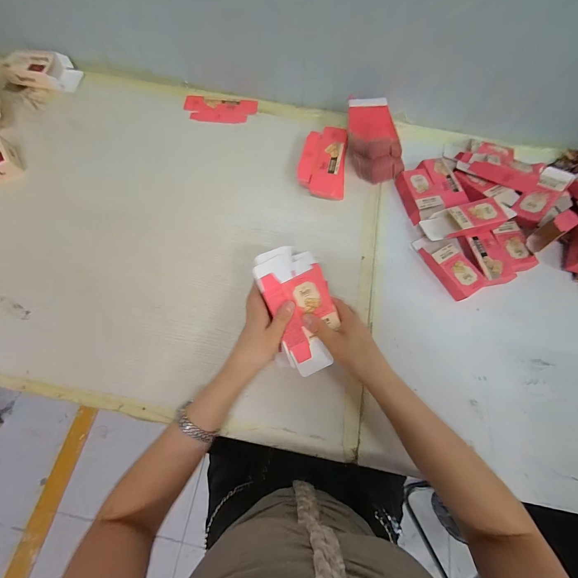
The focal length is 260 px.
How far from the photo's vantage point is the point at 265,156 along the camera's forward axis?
55.6 cm

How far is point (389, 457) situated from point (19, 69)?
1.052m

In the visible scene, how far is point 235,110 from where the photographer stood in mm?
597

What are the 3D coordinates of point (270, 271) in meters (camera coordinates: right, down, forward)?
(-0.027, -0.027, 0.375)

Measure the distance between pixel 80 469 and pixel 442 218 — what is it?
1.403 metres

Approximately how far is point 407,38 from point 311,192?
358 millimetres

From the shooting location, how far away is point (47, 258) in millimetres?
443

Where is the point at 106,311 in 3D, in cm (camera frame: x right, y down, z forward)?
(-31.5, 3.9, 44.7)

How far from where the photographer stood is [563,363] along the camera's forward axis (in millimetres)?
431

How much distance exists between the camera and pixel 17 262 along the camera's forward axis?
434mm

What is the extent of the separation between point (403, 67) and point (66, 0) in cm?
70.6

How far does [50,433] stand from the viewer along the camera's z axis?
100.5 centimetres

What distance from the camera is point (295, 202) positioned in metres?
0.501

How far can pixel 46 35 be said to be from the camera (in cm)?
58.5

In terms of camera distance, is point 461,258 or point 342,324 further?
point 461,258

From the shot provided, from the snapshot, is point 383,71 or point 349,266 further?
point 383,71

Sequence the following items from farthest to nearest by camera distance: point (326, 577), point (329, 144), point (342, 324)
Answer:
point (329, 144)
point (342, 324)
point (326, 577)

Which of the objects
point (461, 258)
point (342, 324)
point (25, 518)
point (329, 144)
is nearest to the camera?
point (342, 324)

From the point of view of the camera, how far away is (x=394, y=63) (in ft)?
1.771

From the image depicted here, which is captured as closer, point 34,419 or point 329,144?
point 329,144

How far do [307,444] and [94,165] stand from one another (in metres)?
0.625

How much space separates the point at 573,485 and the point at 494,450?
0.110 meters

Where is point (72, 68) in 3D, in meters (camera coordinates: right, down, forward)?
(-0.508, -0.517, 0.598)
